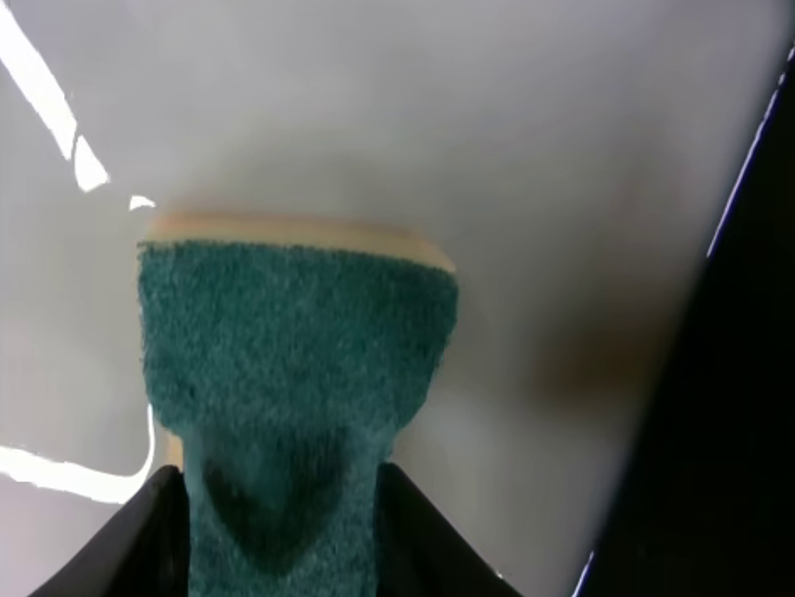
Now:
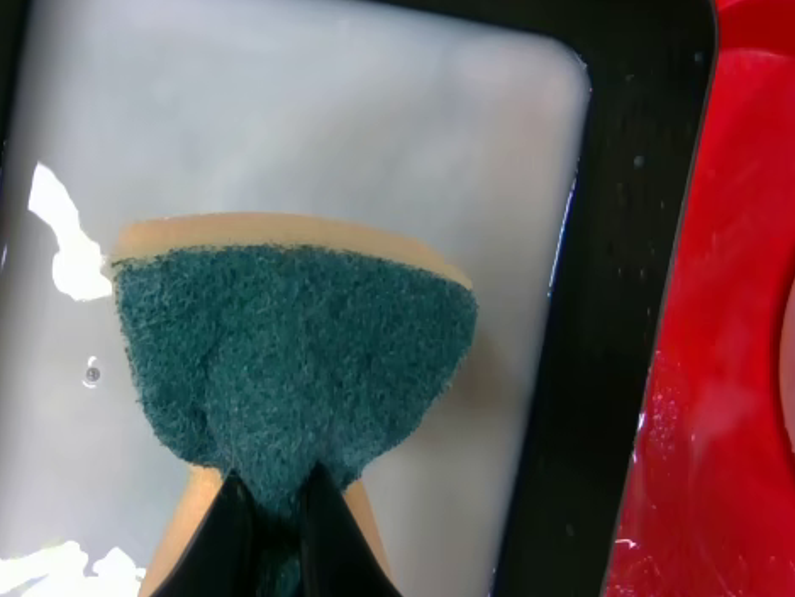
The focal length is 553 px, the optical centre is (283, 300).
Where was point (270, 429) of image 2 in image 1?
moved
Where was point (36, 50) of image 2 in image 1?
out of view
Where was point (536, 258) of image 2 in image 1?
[665, 277]
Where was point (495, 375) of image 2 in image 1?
[585, 430]
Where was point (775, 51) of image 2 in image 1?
out of view
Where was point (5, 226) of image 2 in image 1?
out of view
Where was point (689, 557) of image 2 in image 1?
out of view
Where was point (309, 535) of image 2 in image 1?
on the gripper
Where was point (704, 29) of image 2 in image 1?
out of view
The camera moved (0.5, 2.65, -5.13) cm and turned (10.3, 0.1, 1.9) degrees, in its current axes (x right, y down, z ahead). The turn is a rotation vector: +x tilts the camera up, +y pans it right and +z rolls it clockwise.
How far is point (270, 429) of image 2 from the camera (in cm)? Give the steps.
In image 1: it moved, so can't triangulate
Estimated depth ≈ 8.5 cm
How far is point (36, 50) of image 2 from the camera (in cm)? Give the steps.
In image 1: out of view, so can't triangulate
Estimated depth ≈ 16.5 cm
